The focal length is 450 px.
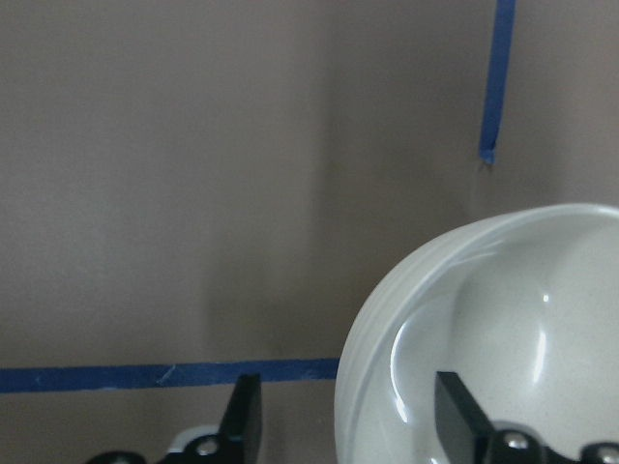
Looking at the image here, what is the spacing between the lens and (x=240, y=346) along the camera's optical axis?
192 mm

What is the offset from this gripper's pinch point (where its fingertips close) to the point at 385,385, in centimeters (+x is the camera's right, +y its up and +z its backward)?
(2.0, -1.0, -3.9)

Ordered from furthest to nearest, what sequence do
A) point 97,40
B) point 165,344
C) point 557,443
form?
point 557,443 → point 165,344 → point 97,40

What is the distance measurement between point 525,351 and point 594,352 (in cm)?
2.9

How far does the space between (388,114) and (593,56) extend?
4.35 inches

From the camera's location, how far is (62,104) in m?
0.165

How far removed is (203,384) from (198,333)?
22 millimetres

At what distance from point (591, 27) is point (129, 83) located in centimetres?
21.2

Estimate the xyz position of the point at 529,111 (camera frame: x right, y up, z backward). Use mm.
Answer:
(103, 58, -211)

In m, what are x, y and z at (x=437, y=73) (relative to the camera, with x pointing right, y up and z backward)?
(0.055, 0.071, -0.198)

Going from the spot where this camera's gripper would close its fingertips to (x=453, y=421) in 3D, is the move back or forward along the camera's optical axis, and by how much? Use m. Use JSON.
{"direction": "back", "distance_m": 0.029}

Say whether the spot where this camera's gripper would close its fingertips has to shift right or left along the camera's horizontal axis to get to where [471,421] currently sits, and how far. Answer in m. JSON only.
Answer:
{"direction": "right", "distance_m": 0.030}

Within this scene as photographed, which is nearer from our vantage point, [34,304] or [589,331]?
[34,304]

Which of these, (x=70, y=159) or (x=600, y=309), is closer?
(x=70, y=159)

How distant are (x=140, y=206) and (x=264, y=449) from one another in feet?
0.393

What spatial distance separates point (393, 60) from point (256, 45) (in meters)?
0.058

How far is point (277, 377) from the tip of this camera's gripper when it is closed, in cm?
4.7

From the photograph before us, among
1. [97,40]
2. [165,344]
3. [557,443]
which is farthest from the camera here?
[557,443]

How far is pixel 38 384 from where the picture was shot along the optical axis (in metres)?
0.174

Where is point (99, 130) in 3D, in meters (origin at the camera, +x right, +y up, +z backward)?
(-0.080, 0.039, -0.169)

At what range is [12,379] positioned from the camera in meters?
0.172

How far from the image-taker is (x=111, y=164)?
171 millimetres

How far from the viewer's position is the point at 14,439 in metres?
0.175

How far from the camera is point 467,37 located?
199mm

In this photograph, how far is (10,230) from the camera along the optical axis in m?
0.166

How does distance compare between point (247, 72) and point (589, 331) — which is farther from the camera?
point (589, 331)

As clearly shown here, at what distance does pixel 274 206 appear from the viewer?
188 mm
